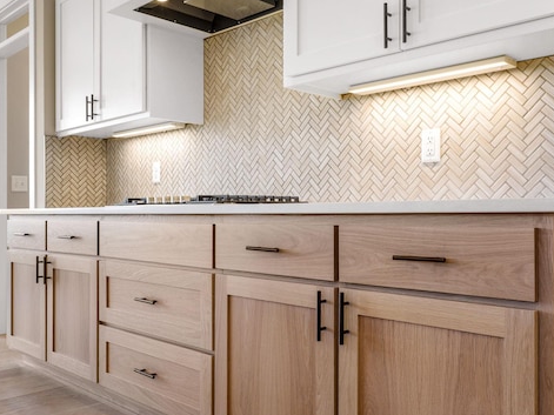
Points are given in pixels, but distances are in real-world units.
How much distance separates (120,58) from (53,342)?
1.47 metres

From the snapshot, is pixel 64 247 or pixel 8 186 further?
pixel 8 186

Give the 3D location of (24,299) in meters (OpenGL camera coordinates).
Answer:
(-1.34, -0.49, -3.04)

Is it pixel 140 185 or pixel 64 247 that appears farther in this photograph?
pixel 140 185

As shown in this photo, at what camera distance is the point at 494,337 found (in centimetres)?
122

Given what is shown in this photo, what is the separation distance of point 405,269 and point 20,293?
2.42 metres

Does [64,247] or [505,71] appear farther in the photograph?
[64,247]

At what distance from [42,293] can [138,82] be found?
1147mm

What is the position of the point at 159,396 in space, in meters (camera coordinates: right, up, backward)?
(-0.44, -0.71, -2.12)

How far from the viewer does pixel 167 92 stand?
2872 mm

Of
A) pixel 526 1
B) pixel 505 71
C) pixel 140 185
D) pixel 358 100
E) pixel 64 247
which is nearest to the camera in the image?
pixel 526 1

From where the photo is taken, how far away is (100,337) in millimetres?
2437

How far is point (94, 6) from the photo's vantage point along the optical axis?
3167mm

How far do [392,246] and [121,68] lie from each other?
2083 mm

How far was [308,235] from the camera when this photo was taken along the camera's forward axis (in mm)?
1598

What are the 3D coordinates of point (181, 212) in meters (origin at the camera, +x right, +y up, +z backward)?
(-0.34, -0.02, -2.03)

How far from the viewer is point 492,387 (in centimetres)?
122

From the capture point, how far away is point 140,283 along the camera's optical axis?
223 cm

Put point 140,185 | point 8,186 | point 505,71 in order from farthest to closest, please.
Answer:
point 8,186, point 140,185, point 505,71

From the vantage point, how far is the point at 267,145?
261 cm

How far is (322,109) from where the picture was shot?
2368 mm

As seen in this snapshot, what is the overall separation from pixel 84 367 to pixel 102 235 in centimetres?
60

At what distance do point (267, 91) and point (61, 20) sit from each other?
1615 millimetres
